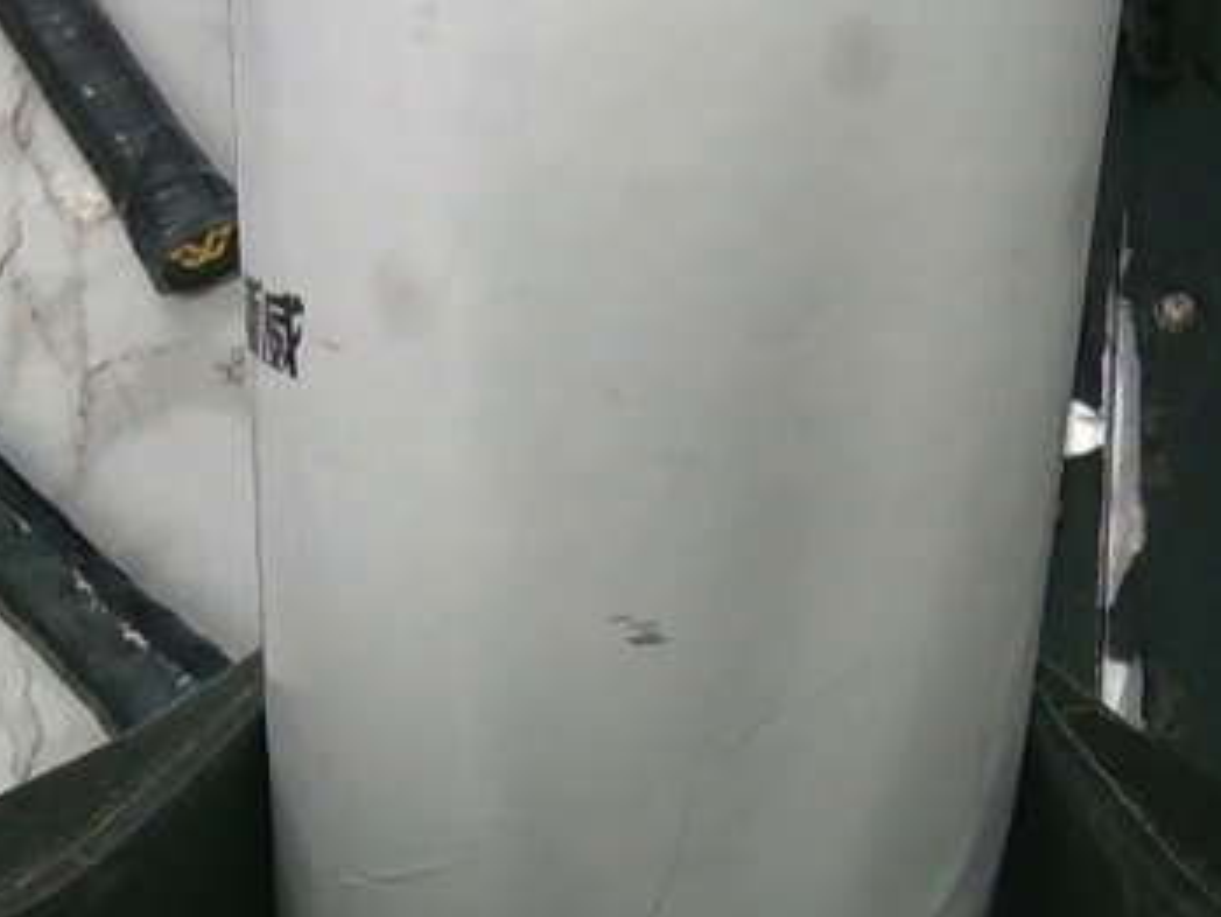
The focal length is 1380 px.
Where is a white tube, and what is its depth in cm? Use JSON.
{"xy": [676, 50], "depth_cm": 7.2}
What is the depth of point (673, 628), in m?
0.082
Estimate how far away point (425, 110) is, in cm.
7.6
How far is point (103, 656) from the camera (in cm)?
29.1
